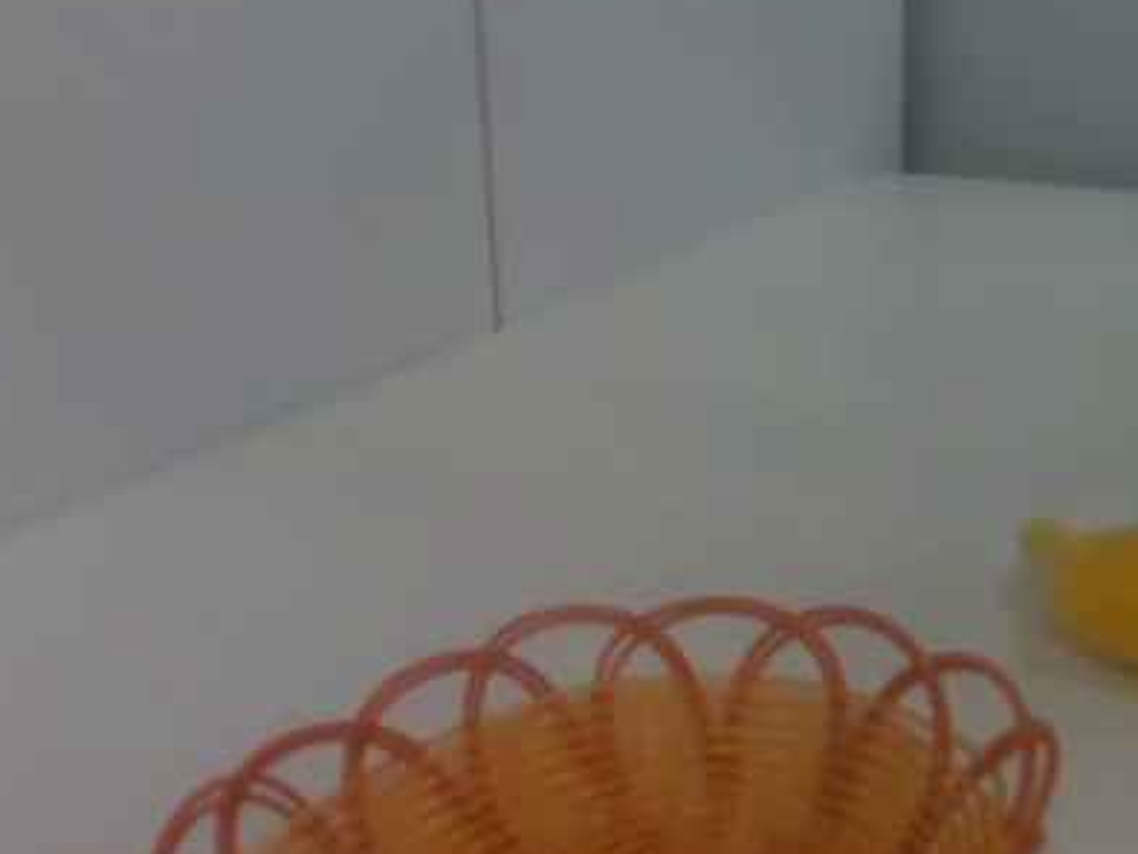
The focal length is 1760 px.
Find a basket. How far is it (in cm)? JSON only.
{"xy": [632, 826], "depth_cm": 34.6}
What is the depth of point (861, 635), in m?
0.449
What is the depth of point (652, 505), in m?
0.538
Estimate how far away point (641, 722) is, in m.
0.357
